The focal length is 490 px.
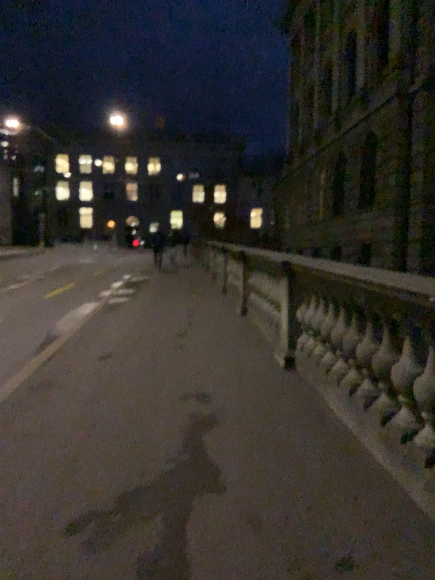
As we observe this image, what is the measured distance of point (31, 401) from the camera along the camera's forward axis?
394 cm

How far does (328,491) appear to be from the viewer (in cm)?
244

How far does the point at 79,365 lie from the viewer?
4.92m

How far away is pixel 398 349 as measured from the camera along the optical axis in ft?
8.93

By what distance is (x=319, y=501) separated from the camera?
237 centimetres

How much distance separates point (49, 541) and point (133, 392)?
1965mm

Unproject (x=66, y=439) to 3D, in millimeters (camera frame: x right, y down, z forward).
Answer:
(-978, 1011, 3176)

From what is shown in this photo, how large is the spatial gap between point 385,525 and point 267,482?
633mm

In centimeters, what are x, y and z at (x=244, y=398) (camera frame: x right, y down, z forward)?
(22, 90, 384)

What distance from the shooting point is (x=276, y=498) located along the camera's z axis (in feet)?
7.89

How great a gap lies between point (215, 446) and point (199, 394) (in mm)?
974

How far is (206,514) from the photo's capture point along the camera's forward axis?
90.0 inches

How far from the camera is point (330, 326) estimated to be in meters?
3.90

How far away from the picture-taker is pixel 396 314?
2.80 metres

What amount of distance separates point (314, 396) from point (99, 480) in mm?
1866

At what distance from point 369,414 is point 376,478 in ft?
1.81

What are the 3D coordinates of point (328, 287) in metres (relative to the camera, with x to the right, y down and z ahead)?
(0.89, 0.03, 3.92)
